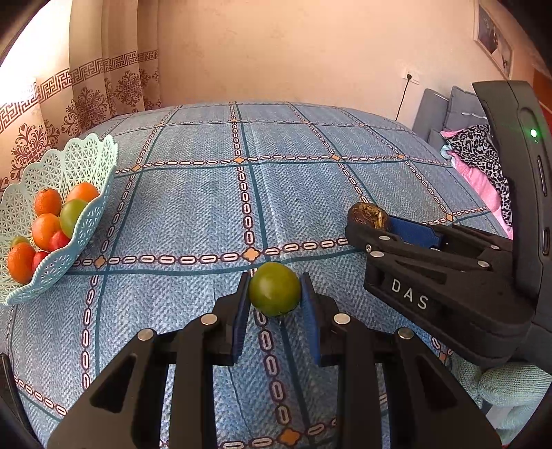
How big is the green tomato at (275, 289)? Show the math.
Actual span: about 2.8 cm
Edge pixels: (260, 311), (290, 269)
Span in the image = sqrt((290 - 260)^2 + (311 - 269)^2) = 52 px
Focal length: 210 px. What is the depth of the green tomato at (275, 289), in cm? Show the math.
Distance from the camera = focal length * actual span / span in the image = 210 * 2.8 / 52 = 11.3 cm
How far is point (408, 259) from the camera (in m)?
0.081
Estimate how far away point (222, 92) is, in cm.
94.3
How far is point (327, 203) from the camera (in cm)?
20.6
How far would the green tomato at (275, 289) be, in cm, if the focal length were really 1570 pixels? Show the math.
Distance from the camera = focal length * actual span / span in the image = 1570 * 2.8 / 52 = 84.5 cm
